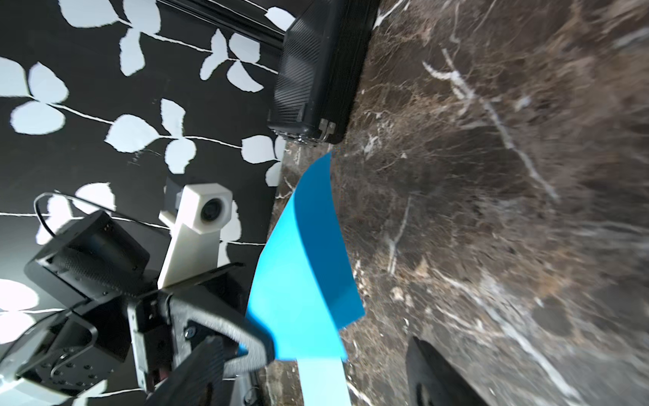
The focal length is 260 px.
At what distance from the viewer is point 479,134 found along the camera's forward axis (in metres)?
0.191

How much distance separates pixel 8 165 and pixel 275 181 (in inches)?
22.15

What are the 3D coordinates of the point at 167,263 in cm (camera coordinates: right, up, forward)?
(-11.1, -4.0, 17.4)

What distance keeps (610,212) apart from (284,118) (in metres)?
0.411

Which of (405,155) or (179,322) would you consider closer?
(179,322)

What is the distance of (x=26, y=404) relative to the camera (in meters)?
0.204

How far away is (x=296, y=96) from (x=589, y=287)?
38.7 cm

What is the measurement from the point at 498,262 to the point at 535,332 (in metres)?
0.038

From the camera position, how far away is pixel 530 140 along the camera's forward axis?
16.1cm

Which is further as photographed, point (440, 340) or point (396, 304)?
point (396, 304)

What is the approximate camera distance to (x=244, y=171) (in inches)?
27.02

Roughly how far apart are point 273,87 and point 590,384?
72.1 cm

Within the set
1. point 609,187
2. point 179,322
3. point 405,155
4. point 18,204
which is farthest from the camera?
point 18,204

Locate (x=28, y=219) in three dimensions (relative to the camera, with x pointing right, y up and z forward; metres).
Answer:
(-0.639, -0.033, 0.515)

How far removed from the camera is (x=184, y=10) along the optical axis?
0.578 meters

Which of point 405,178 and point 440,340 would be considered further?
point 405,178

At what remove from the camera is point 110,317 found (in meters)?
0.204

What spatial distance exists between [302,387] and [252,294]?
289 millimetres

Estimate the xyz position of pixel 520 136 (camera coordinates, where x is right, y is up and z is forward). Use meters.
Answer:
(0.121, 0.039, 0.166)

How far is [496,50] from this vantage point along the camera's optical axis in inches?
7.48

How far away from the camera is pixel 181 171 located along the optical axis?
0.625m

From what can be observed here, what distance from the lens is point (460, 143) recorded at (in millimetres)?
204

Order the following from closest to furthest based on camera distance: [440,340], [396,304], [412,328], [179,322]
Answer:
[179,322]
[440,340]
[412,328]
[396,304]
